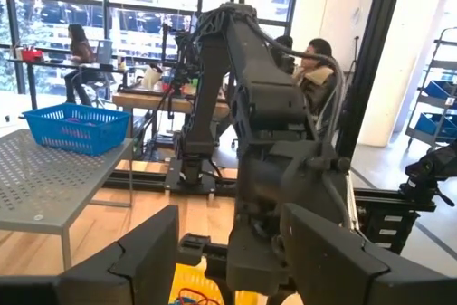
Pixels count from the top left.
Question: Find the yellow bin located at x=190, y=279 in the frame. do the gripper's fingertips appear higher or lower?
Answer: Higher.

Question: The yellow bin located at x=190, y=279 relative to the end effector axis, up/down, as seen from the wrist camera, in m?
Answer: Down by 0.258 meters.

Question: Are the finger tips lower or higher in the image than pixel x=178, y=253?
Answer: Higher.

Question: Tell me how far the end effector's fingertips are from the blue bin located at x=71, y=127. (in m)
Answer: Approximately 0.432 meters.

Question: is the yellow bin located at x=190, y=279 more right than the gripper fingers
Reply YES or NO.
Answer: NO.

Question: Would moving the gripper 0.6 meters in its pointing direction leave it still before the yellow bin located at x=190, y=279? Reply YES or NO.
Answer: NO.

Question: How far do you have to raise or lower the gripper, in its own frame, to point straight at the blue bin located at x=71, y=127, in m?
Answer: Down by 0.046 meters.

